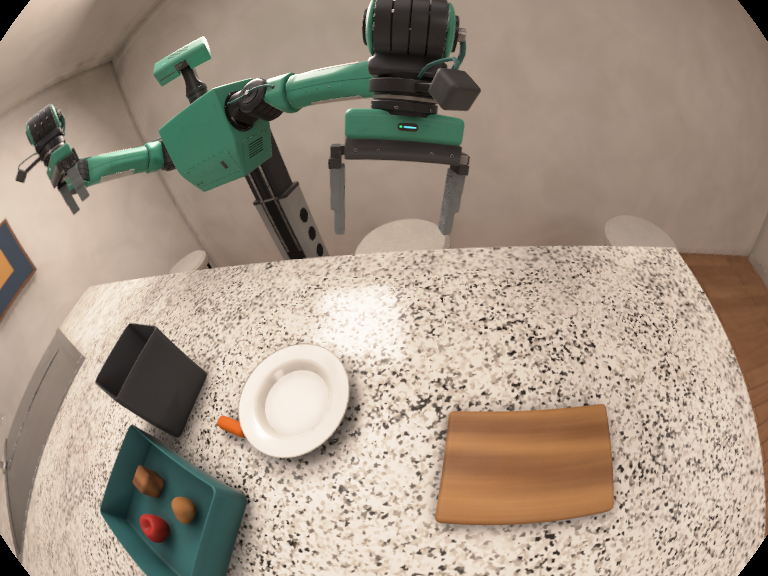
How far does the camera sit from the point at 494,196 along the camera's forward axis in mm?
1597

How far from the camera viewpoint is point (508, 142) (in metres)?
1.324

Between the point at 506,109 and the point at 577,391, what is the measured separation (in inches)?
59.80

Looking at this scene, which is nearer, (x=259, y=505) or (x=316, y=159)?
(x=259, y=505)

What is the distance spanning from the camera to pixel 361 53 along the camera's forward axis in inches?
43.60

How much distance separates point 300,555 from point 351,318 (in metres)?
0.328

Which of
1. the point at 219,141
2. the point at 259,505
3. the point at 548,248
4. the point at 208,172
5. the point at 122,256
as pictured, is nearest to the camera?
the point at 259,505

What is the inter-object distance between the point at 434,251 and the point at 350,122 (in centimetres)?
30.2

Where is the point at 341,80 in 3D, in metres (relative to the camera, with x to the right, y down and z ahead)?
(-0.093, -0.456, 0.480)

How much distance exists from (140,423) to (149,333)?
199 mm

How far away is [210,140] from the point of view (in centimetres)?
61.9

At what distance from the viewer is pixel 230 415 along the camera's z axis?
32.3cm

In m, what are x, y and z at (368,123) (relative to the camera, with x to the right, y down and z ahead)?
(-0.014, -0.144, 0.210)

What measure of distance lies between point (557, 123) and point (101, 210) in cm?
331.7

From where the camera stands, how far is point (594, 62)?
80.4cm

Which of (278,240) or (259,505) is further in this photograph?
(278,240)

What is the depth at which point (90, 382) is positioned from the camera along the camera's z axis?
0.443m

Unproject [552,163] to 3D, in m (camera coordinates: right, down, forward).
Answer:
(1.020, -0.754, 1.330)

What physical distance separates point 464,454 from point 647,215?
7.401 ft

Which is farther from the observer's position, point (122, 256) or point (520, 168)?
point (122, 256)

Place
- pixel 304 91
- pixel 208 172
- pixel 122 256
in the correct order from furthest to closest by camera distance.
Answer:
pixel 122 256 → pixel 208 172 → pixel 304 91

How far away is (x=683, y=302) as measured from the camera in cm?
25.1

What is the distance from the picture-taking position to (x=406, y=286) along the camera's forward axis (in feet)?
1.408
